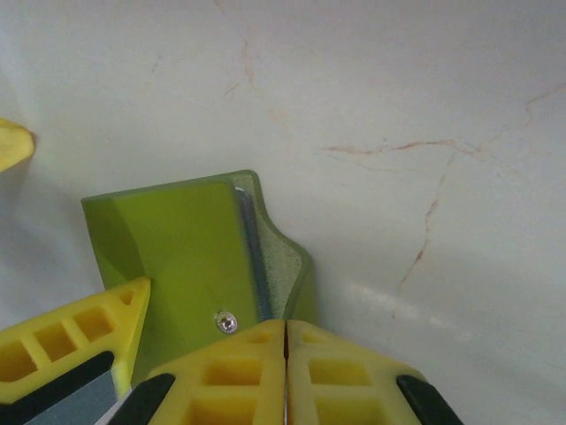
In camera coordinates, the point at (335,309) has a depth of 125 mm.
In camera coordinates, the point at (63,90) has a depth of 151 mm.
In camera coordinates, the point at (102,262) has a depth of 142 mm.
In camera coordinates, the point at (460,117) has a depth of 96 mm.
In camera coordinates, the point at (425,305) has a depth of 112 mm.
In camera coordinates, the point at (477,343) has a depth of 108 mm.
